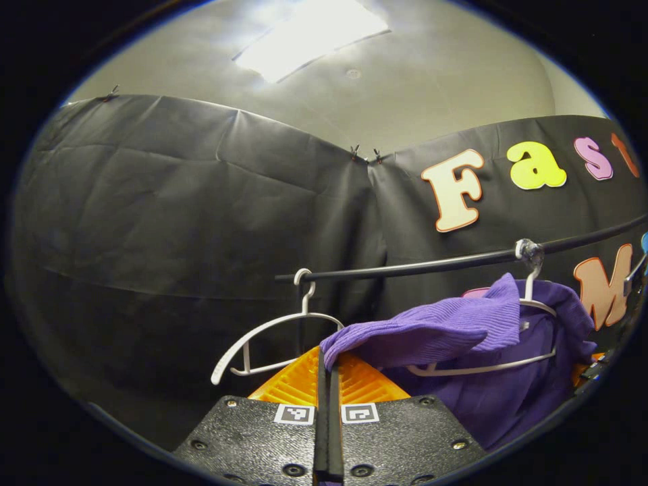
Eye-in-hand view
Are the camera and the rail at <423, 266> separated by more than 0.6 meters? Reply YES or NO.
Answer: NO
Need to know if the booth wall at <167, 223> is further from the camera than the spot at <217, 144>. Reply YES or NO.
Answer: NO
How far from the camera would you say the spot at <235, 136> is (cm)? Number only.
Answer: 56.8
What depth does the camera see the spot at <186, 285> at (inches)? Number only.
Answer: 14.6
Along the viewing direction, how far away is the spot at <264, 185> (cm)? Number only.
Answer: 59.0
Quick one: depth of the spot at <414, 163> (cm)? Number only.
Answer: 90.3
